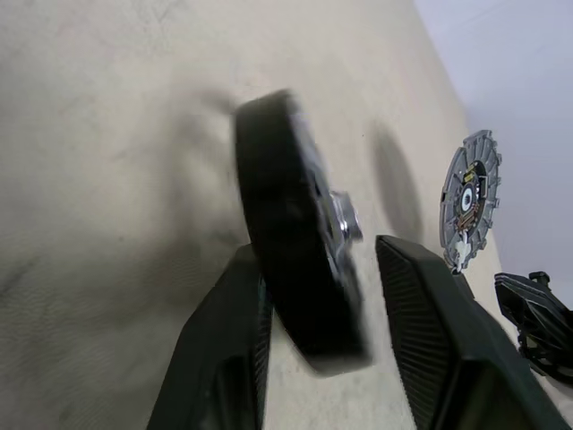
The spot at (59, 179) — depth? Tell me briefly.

Close to 3.0 in.

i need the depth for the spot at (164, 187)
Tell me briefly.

Depth: 3.8 in.

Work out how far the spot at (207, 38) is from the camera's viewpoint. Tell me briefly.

Estimated at 5.1 in.

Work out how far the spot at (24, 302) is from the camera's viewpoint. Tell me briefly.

Approximately 2.6 in.

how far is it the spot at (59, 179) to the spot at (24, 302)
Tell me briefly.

Around 1.1 in.

